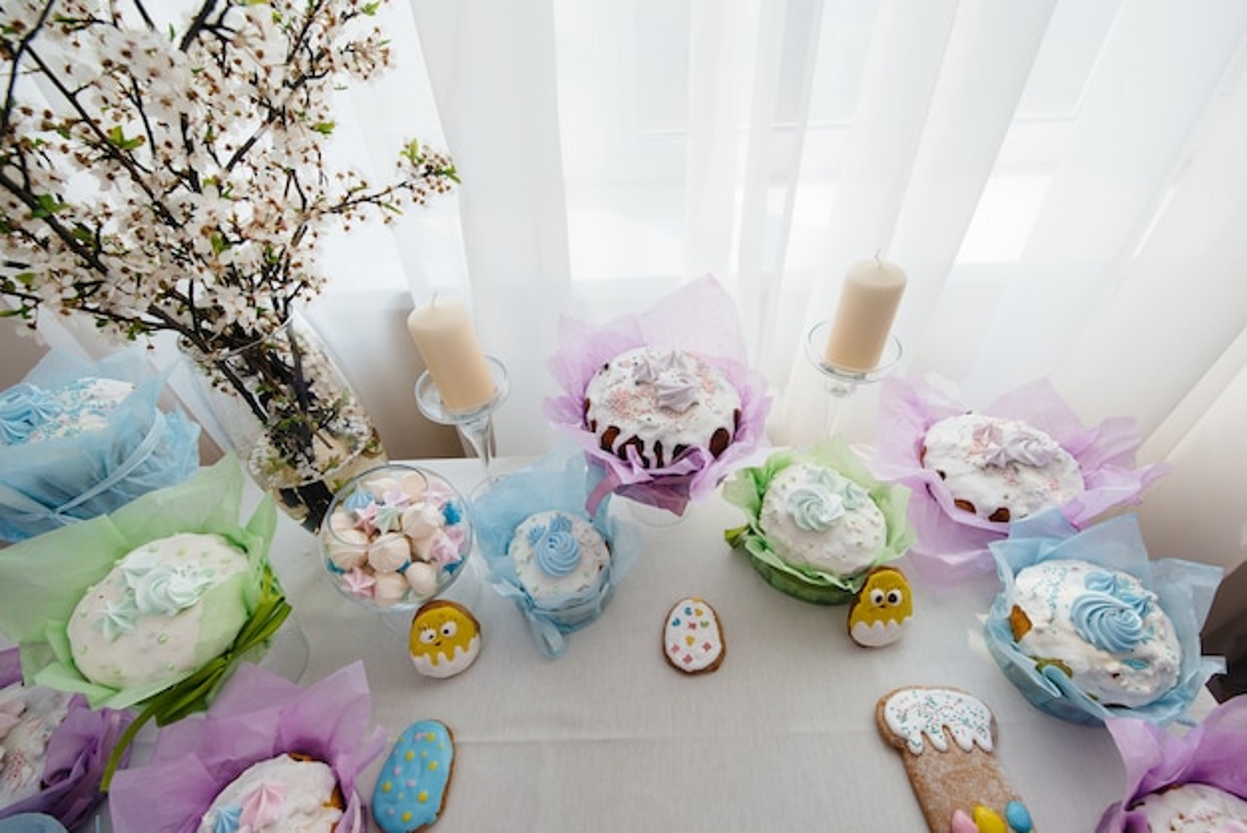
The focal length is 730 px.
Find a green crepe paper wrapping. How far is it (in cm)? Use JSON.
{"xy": [805, 576], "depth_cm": 59.2}
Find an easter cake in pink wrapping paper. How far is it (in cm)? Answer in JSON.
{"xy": [1000, 467], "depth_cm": 61.6}
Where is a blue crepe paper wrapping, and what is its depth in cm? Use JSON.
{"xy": [1118, 556], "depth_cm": 55.8}
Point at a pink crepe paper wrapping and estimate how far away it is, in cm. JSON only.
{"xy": [967, 531], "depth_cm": 62.1}
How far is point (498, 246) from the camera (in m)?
0.71
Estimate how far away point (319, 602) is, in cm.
65.8
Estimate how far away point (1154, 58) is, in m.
0.61
